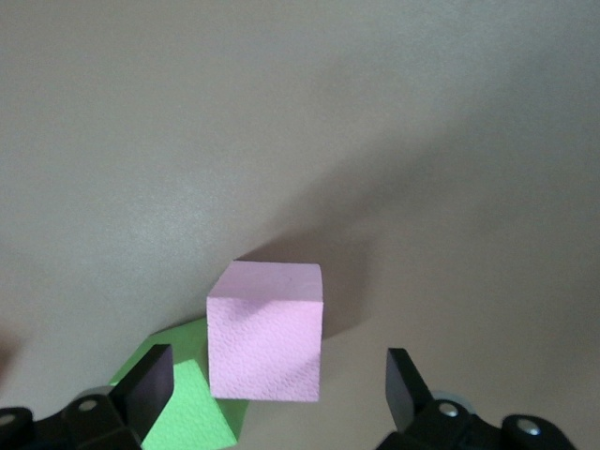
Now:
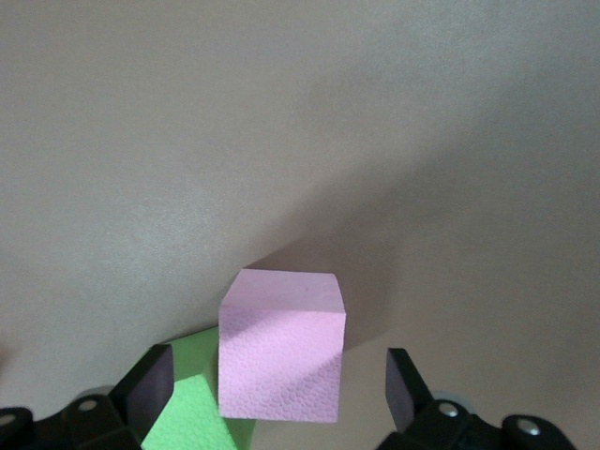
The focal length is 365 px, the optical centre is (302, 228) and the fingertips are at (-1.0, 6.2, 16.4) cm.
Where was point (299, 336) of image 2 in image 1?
[280, 323]
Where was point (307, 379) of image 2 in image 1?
[290, 362]
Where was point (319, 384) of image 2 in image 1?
[300, 367]
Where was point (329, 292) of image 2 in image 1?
[311, 282]
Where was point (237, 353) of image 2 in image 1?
[225, 340]
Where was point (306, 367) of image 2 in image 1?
[288, 351]
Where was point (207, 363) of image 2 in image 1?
[199, 348]
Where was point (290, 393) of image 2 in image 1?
[274, 375]
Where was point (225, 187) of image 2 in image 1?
[214, 185]
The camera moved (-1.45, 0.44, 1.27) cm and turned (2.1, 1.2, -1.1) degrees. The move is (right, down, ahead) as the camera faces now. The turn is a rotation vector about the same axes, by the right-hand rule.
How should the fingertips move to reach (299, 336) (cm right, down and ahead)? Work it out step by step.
Same point in image 1: (280, 323)
Lens distortion: small
Without the rotation = (280, 323) rotated by (-2.1, -1.2, 1.1) degrees = (270, 337)
Disparity in x = 270 - 299 = -29 px
Pixels from centre = 270 - 302 = -32 px
Depth = (focal length * move right - pixels from centre * move ahead) / disparity = (365 * (-1.45) - (-32) * 1.27) / (-29) = (-529.25 - (-40.64)) / (-29) = -488.61 / (-29) = 16.8 cm
Right of the camera = (x - centre x) * depth / focal length = (299 - 302) * 16.8 / 365 = -0.1 cm
Down from the camera = (y - centre y) * depth / focal length = (336 - 228) * 16.8 / 365 = 5.0 cm
From the fingertips = (right, down, depth) - fingertips = (-0.1, 5.0, 16.8) - (-1.0, 6.2, 16.4) = (0.9, -1.2, 0.4) cm
Between the fingers? maybe
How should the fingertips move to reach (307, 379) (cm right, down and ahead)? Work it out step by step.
Same point in image 1: (290, 362)
Lens distortion: small
Without the rotation = (290, 362) rotated by (-2.1, -1.2, 1.1) degrees = (279, 377)
Disparity in x = 279 - 307 = -28 px
Pixels from centre = 279 - 302 = -23 px
Depth = (focal length * move right - pixels from centre * move ahead) / disparity = (365 * (-1.45) - (-23) * 1.27) / (-28) = (-529.25 - (-29.21)) / (-28) = -500.04 / (-28) = 17.9 cm
Right of the camera = (x - centre x) * depth / focal length = (307 - 302) * 17.9 / 365 = 0.2 cm
Down from the camera = (y - centre y) * depth / focal length = (379 - 228) * 17.9 / 365 = 7.4 cm
From the fingertips = (right, down, depth) - fingertips = (0.2, 7.4, 17.9) - (-1.0, 6.2, 16.4) = (1.2, 1.2, 1.5) cm
Between the fingers? maybe
